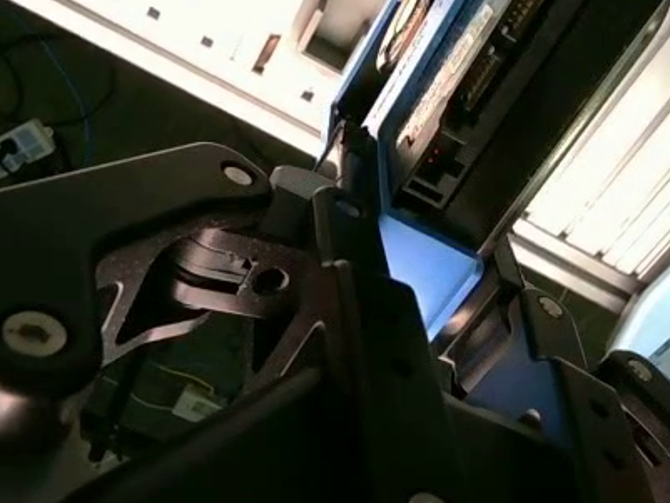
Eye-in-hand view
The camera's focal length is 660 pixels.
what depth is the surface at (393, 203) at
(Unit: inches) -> 5.2 inches
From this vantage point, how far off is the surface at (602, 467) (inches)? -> 3.3 inches
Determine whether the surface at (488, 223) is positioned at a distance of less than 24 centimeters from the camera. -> Yep
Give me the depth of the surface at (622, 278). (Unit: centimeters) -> 55.9 centimeters
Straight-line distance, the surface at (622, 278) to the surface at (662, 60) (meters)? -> 0.188 meters
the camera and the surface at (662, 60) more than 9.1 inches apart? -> Yep
